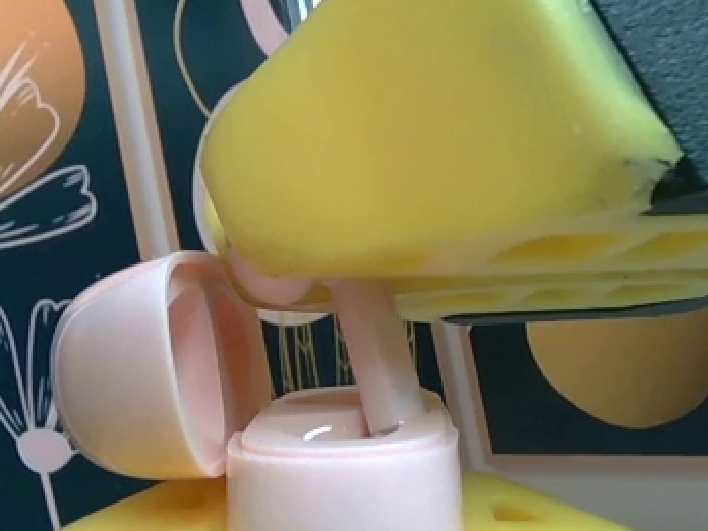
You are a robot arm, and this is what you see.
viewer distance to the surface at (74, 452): 59.2 centimeters
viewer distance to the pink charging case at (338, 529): 6.2 centimeters
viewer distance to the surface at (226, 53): 76.8 centimeters
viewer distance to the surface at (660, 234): 7.1 centimeters
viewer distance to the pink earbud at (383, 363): 7.9 centimeters
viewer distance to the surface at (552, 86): 6.0 centimeters
